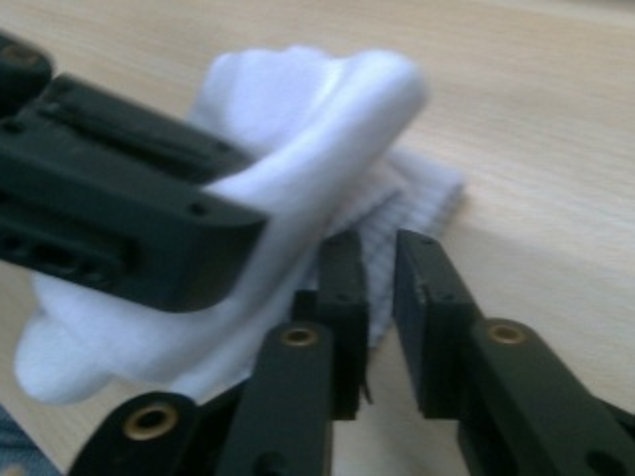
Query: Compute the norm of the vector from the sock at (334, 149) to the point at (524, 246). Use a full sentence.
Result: Measured point to point, the sock at (334, 149) and the point at (524, 246) are 58 millimetres apart.
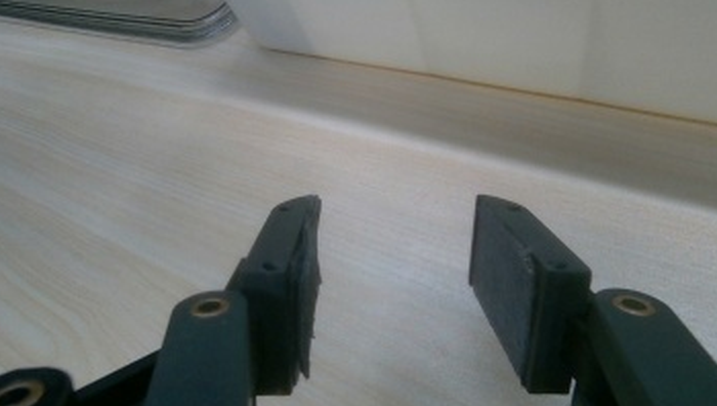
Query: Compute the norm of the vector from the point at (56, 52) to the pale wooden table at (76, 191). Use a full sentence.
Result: Measured point to point, the point at (56, 52) and the pale wooden table at (76, 191) are 139 millimetres apart.
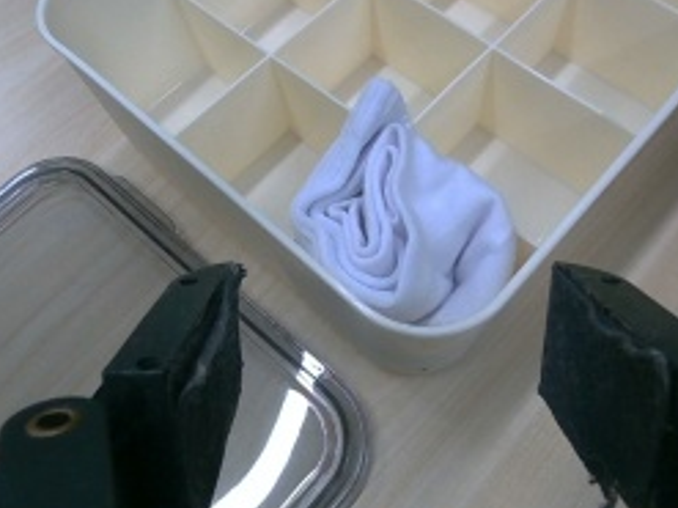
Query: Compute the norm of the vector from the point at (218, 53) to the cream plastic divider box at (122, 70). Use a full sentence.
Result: Measured point to point, the point at (218, 53) and the cream plastic divider box at (122, 70) are 42 millimetres apart.
